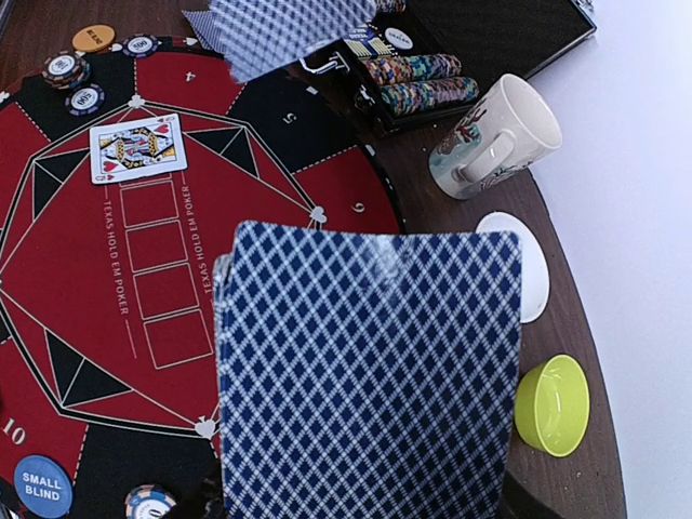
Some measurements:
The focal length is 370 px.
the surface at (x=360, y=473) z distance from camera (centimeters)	6.3
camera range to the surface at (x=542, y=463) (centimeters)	35.6
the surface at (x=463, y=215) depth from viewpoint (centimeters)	41.8
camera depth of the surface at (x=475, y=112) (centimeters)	33.9
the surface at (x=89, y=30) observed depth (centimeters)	27.7
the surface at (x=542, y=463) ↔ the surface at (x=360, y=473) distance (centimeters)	42.8
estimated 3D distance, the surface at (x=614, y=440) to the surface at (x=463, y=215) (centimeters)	45.5
